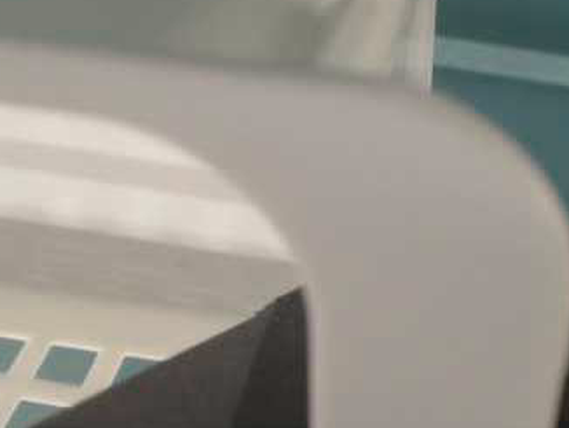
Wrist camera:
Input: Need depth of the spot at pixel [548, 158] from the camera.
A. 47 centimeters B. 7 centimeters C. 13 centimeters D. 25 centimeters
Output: A
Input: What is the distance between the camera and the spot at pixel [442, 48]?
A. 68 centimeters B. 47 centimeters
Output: B
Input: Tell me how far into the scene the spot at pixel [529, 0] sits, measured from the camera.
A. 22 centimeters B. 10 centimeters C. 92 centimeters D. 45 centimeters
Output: D
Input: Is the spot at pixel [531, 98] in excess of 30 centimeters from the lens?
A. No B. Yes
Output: B
